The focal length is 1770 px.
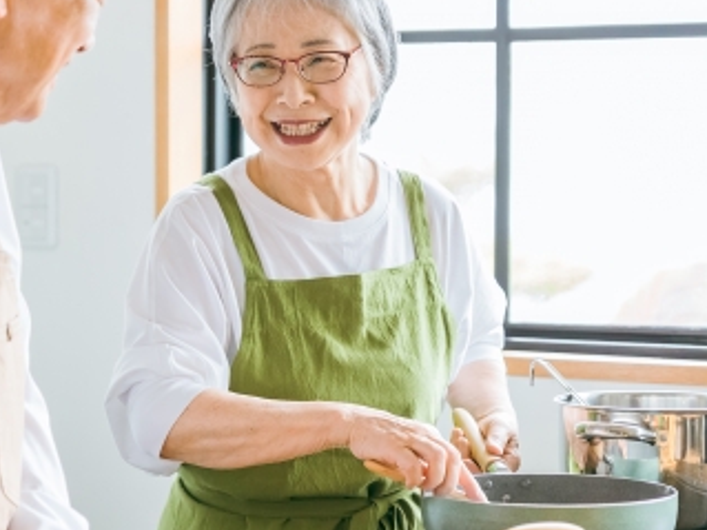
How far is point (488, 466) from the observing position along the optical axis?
2.13 meters

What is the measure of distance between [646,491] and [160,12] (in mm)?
1760

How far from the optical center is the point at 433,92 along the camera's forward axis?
3314 mm

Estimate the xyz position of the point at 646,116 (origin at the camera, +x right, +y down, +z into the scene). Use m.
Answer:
(0.51, -0.26, 3.13)

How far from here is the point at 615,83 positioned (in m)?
3.15

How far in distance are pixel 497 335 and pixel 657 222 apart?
2.40 ft

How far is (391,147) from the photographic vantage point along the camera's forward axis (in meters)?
3.36

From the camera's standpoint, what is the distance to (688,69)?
10.1 ft

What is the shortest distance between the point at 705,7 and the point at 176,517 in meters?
1.39

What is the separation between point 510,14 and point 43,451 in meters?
1.75

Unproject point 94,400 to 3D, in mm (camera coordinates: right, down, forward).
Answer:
(-504, 263, 3428)

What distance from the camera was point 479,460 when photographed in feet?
6.89

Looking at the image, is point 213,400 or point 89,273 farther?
point 89,273

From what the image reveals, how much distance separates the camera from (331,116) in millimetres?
2250

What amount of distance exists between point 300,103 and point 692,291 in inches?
44.5

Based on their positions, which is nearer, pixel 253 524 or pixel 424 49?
pixel 253 524

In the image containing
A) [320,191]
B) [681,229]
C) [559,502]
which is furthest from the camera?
[681,229]

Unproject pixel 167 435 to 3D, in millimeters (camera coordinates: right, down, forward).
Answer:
(-217, 199, 2062)

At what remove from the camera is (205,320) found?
2161 millimetres

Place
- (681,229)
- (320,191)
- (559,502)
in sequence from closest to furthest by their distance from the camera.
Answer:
(559,502)
(320,191)
(681,229)

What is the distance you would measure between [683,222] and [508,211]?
1.05 ft

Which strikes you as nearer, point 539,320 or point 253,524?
point 253,524

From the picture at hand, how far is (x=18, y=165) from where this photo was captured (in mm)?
3503
